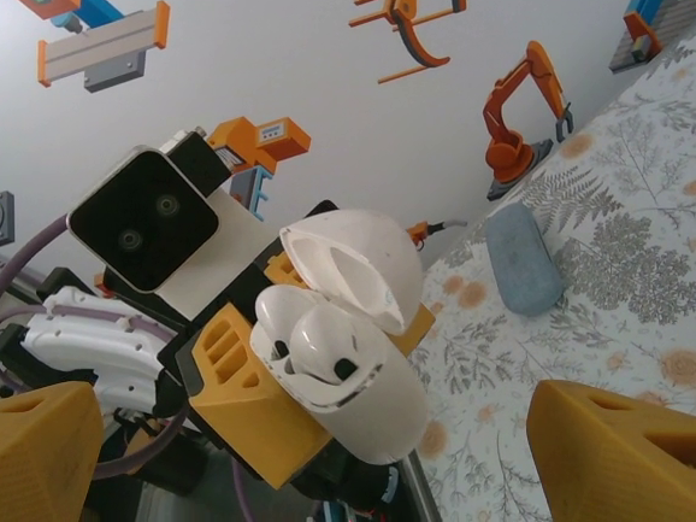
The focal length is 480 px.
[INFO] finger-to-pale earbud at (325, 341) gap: 1.3 cm.
